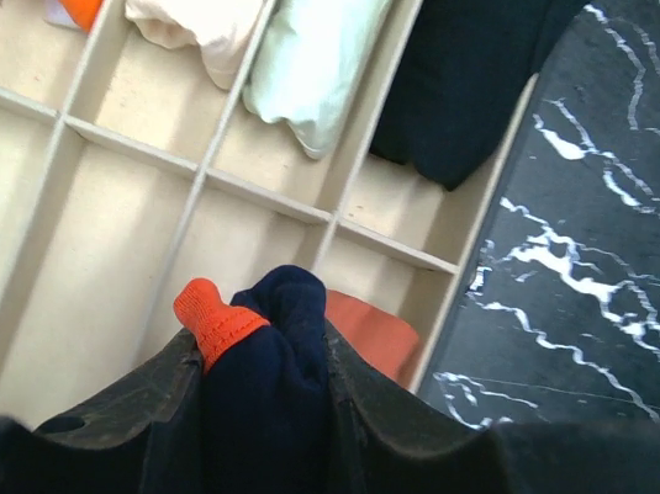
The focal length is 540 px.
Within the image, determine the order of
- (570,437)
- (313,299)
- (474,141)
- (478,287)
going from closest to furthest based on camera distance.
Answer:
(570,437), (313,299), (474,141), (478,287)

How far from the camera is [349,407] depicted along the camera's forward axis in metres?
0.081

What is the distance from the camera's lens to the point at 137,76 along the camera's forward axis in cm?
24.3

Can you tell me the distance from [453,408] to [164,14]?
23.6cm

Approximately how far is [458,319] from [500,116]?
10.9 centimetres

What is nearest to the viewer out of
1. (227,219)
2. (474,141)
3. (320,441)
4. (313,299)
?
(320,441)

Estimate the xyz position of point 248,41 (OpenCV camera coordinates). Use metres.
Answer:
(-0.033, -0.084, 0.217)

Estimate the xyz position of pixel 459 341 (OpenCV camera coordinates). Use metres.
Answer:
(0.068, 0.050, 0.290)

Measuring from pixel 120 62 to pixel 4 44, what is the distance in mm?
52

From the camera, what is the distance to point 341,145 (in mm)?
255

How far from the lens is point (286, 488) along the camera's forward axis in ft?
0.347

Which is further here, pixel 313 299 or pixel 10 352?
pixel 10 352

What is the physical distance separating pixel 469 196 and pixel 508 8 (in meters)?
0.079

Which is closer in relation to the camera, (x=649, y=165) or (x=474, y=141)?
(x=474, y=141)

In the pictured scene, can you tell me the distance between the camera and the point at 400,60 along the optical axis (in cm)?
23.5

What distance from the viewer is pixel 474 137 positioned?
0.231 m

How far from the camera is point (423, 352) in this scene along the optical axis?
0.758 ft

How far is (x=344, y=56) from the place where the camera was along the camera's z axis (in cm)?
22.9

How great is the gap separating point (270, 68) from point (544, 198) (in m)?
0.164

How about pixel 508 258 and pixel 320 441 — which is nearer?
pixel 320 441

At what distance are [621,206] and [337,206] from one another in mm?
175

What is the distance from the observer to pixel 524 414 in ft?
0.984

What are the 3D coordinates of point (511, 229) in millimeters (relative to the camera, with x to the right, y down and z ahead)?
(95, -9, 294)
